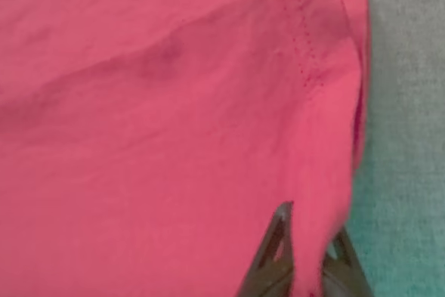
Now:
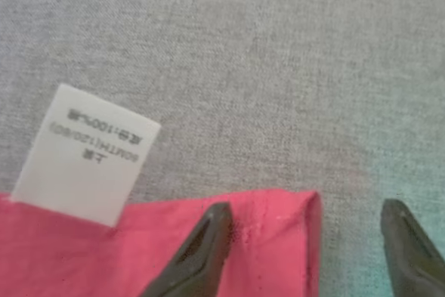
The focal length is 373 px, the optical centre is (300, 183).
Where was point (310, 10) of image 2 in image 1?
out of view
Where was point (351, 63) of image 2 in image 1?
out of view
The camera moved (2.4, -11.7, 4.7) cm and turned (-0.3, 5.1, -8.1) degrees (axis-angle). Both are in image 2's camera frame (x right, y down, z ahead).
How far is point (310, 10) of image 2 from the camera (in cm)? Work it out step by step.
Match in image 1: out of view, so can't triangulate
Depth: about 14.3 cm
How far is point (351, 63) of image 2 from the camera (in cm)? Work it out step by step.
Match in image 1: out of view, so can't triangulate
Depth: about 13.3 cm
